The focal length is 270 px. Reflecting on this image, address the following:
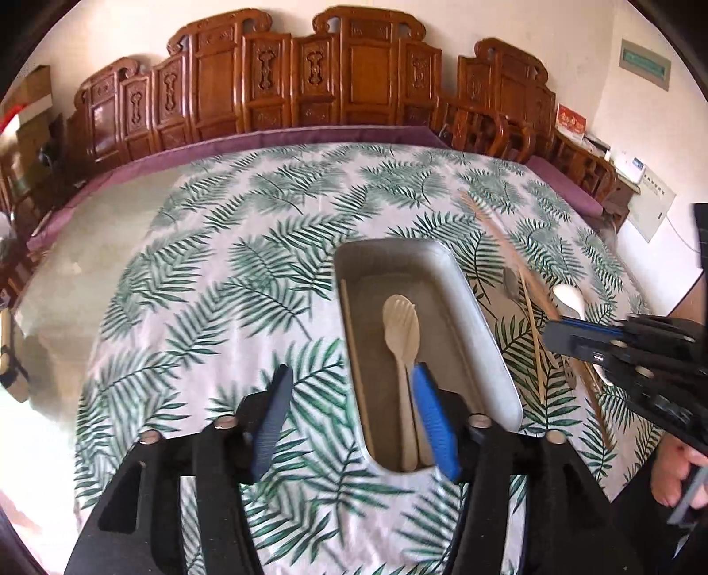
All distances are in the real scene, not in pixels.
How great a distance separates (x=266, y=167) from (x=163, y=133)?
1.002 meters

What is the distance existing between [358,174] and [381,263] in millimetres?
271

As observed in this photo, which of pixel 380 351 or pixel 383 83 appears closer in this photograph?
pixel 380 351

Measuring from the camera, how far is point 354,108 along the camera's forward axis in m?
1.000

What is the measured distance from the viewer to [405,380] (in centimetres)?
22.8

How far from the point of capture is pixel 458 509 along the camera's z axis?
15.7 centimetres

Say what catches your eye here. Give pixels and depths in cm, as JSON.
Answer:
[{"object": "cream spoon", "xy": [401, 327], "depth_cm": 24.1}, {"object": "grey tray", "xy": [482, 336], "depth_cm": 21.2}]

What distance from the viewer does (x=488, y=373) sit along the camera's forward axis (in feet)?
0.673

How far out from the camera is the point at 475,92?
96.8 cm

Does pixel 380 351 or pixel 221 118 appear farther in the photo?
pixel 221 118

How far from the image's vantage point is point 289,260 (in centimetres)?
31.4

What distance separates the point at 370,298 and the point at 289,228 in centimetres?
16.0

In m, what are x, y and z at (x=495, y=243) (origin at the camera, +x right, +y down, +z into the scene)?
(0.216, -0.088, 0.367)

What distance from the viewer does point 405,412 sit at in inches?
8.22

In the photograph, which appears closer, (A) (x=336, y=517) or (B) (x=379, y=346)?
(A) (x=336, y=517)

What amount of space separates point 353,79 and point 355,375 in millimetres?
1252

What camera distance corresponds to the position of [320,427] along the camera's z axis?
200mm

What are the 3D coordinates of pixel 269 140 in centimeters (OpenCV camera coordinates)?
(-32.3, -61.9, 88.4)
